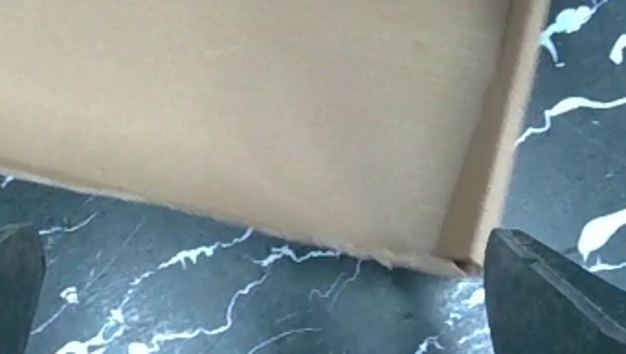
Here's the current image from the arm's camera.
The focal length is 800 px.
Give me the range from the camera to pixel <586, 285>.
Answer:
11.1 cm
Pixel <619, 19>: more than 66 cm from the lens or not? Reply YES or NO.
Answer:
NO
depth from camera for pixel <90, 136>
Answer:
29.2 cm
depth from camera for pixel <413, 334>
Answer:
27.4 cm
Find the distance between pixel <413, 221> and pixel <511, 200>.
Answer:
3.4 cm
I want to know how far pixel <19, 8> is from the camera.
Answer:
30.2 cm
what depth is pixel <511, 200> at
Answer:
27.8 cm
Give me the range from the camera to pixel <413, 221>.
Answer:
27.9 cm
